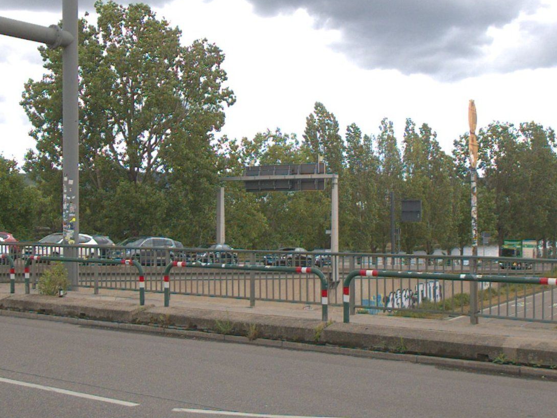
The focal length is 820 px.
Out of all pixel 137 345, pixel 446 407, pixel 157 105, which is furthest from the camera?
pixel 157 105

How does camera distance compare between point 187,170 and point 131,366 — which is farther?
point 187,170

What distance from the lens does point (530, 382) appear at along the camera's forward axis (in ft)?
29.2

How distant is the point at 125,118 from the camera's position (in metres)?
65.6

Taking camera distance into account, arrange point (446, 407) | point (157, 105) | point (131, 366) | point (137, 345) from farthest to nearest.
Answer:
1. point (157, 105)
2. point (137, 345)
3. point (131, 366)
4. point (446, 407)

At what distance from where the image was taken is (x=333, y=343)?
35.6ft

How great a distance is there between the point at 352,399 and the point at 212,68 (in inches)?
2514

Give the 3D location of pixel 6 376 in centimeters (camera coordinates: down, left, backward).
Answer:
(172, 292, -865)

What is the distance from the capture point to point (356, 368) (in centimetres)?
959

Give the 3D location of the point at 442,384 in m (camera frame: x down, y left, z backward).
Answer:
(1.70, -1.66, -8.52)

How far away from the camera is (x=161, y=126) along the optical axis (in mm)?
61816

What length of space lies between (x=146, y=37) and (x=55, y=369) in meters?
58.6

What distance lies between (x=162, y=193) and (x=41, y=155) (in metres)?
12.6

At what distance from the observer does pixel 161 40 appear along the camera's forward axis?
65.4 meters

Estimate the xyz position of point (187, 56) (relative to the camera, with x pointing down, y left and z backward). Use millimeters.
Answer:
(-11582, 7259, -65378)

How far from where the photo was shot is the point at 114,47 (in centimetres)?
7006

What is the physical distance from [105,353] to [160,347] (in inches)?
32.8

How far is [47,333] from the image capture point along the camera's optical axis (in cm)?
1249

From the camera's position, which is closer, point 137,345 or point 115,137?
point 137,345

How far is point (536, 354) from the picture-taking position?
31.2ft

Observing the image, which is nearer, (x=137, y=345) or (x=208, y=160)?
(x=137, y=345)

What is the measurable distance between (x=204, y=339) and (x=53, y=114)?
51891mm

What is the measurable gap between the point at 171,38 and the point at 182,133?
891 centimetres
